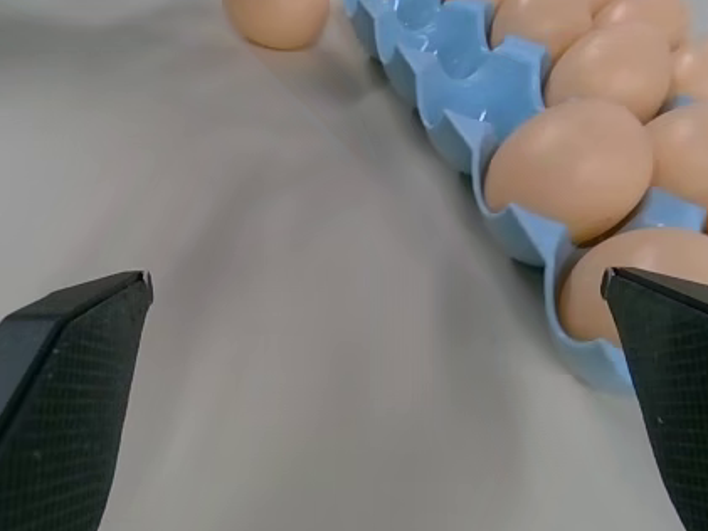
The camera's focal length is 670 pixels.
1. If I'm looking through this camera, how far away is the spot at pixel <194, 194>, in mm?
219 millimeters
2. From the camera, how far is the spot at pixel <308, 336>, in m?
0.182 meters
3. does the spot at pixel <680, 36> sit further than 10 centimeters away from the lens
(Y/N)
Y
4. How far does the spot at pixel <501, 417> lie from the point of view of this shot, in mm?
174 millimeters
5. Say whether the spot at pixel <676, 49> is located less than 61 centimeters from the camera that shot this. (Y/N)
Y
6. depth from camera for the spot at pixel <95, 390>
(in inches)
3.2 inches
